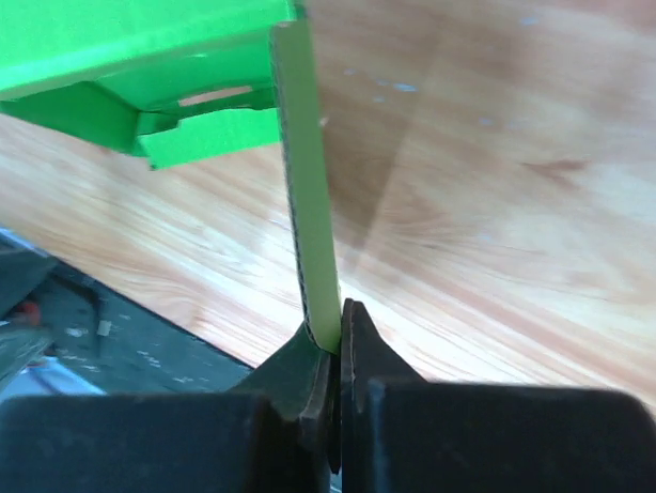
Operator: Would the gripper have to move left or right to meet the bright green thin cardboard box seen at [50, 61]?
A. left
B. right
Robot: A.
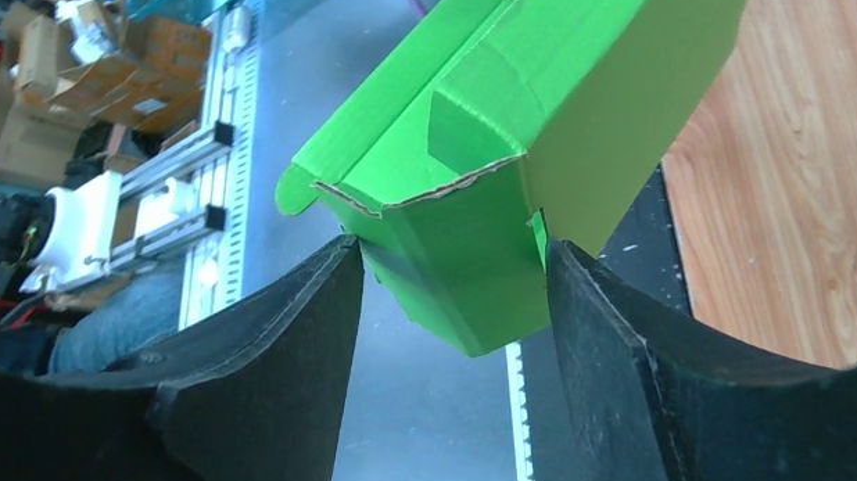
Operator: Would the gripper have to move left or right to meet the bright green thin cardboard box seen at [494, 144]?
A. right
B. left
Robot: A.
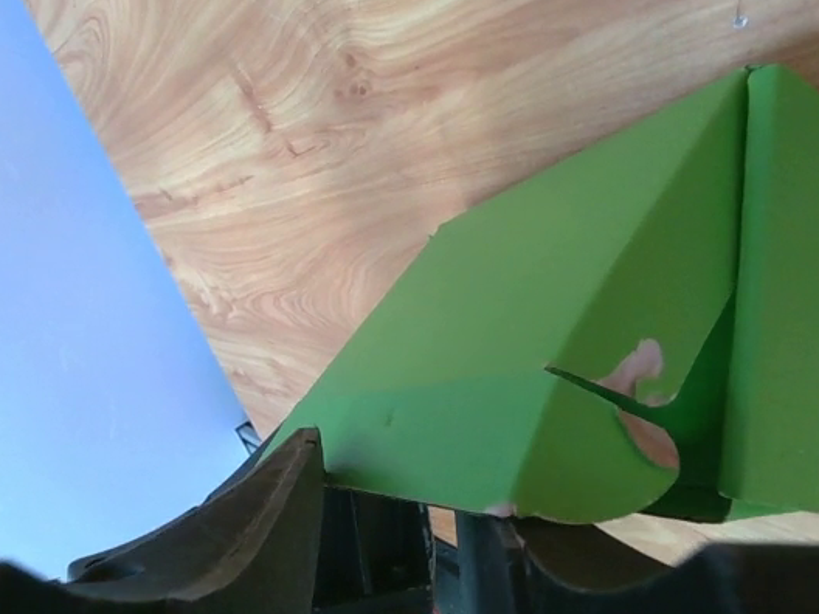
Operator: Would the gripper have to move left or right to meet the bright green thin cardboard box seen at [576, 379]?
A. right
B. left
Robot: A.
